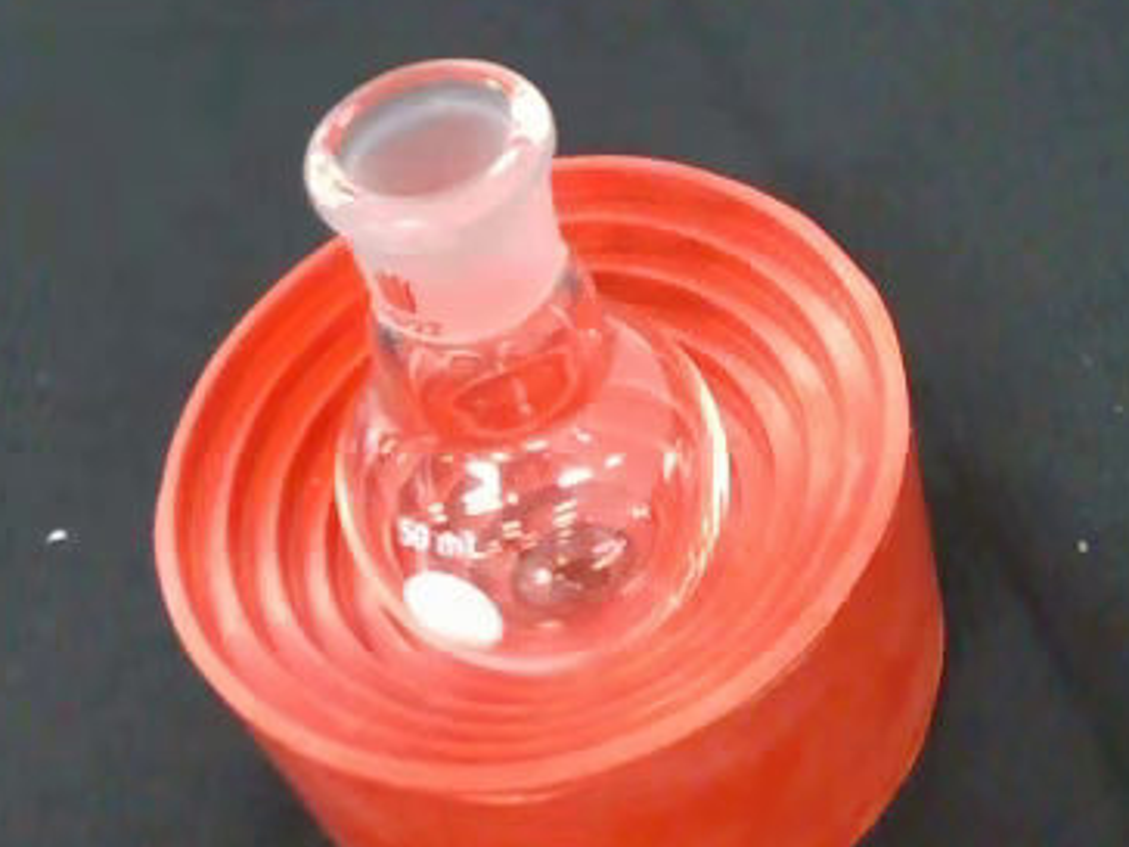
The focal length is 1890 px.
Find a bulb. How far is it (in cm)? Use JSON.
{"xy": [531, 457], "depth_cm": 22.1}
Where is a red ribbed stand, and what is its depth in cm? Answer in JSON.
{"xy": [628, 805], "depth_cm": 20.9}
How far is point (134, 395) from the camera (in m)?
0.33
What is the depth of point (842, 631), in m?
0.21
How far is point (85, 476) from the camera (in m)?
0.32
